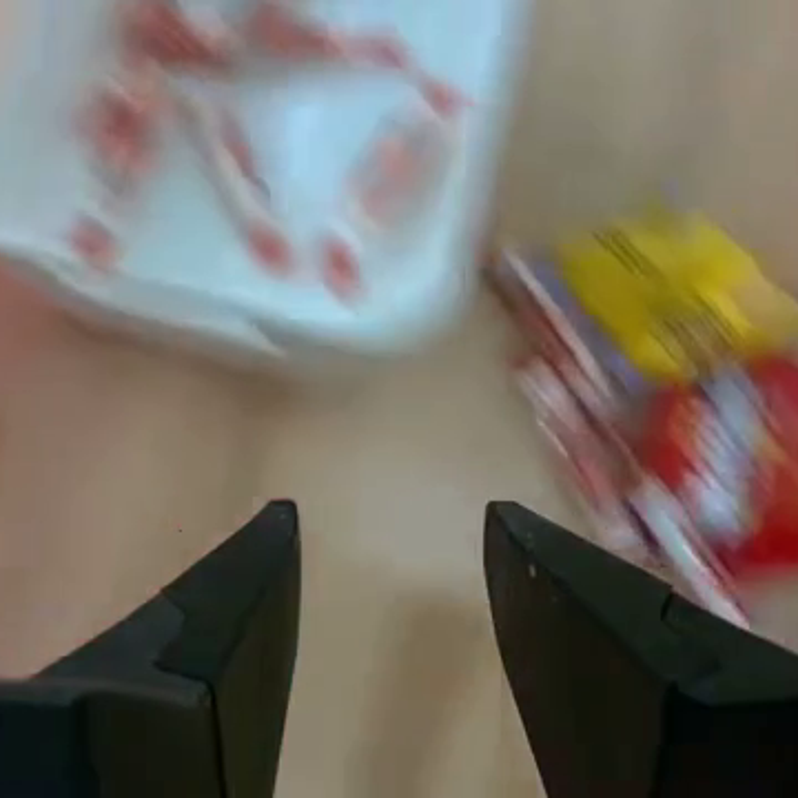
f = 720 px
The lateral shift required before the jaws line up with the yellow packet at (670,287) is 0.100 m to the right.
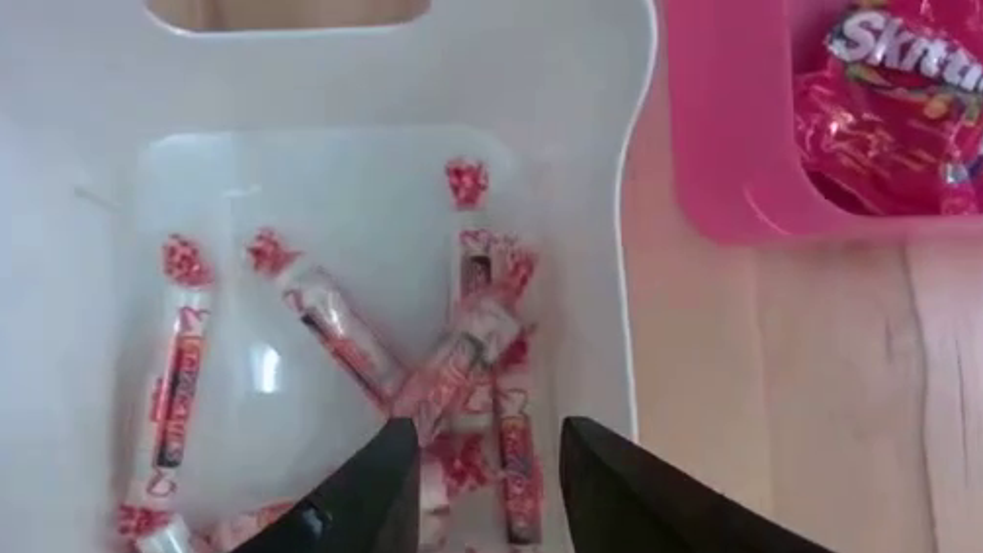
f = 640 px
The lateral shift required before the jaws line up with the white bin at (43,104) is 0.101 m to the left.
